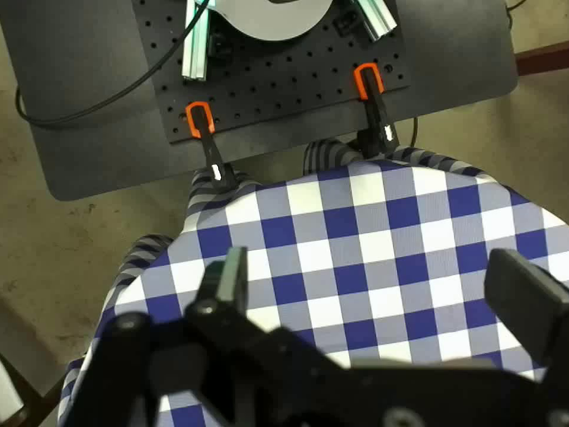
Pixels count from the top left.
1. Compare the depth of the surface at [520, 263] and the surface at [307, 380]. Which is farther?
The surface at [520, 263]
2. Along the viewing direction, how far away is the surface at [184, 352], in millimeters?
109 millimeters
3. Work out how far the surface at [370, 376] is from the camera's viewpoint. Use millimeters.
84 millimeters
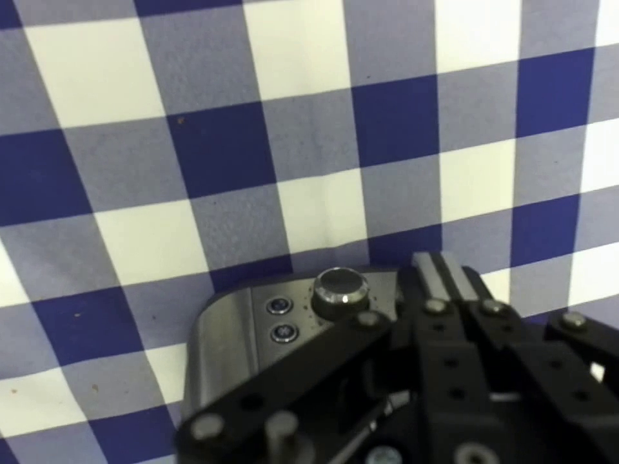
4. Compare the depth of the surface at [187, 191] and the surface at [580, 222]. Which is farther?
The surface at [580, 222]
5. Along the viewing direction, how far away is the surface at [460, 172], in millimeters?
254 millimeters
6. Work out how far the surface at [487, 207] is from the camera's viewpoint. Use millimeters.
265 millimeters
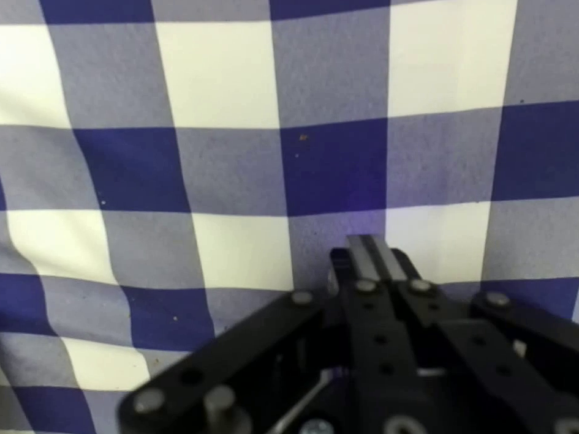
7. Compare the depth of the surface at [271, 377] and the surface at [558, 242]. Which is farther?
The surface at [558, 242]
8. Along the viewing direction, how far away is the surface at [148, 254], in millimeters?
220 millimeters
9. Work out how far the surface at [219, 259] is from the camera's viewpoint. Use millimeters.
218 millimeters
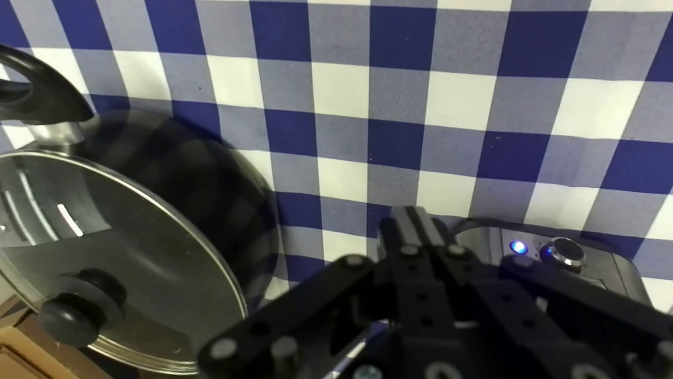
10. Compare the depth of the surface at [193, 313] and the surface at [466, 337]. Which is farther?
The surface at [193, 313]
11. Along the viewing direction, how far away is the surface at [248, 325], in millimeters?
91 millimeters
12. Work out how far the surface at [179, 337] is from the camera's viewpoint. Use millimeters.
352 millimeters
